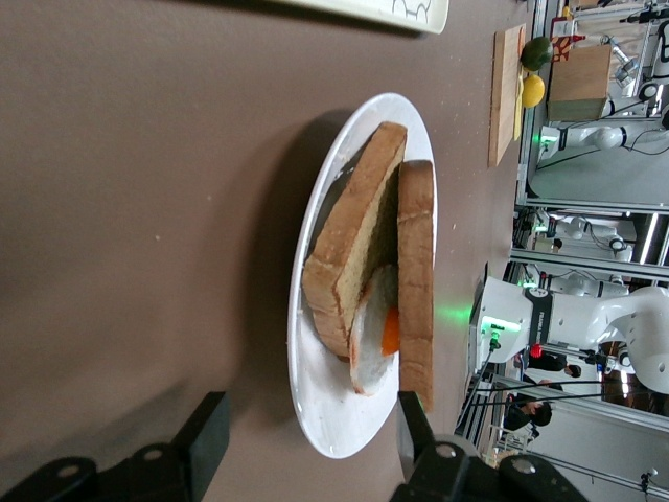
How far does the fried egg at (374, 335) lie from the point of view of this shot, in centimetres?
24.8 cm.

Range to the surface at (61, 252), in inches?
4.6 in.

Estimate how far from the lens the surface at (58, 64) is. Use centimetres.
11.0 cm.

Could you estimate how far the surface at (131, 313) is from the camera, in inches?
5.5 in.

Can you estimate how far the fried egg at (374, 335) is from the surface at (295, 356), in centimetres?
9.0 cm.

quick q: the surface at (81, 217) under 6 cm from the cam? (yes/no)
No.

